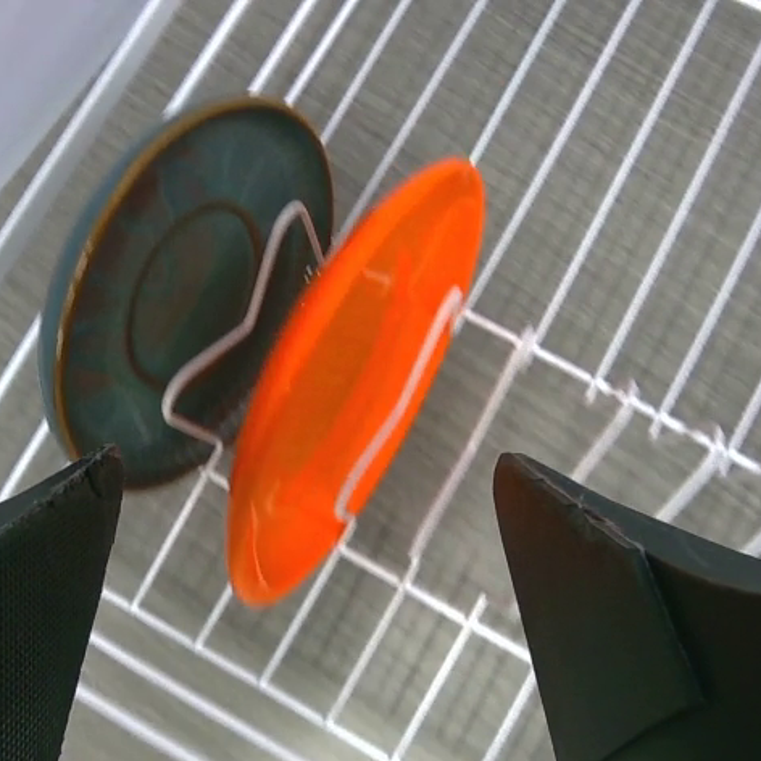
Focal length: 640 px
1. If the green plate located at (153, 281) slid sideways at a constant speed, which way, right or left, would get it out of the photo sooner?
left
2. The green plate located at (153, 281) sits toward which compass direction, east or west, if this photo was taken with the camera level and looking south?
east
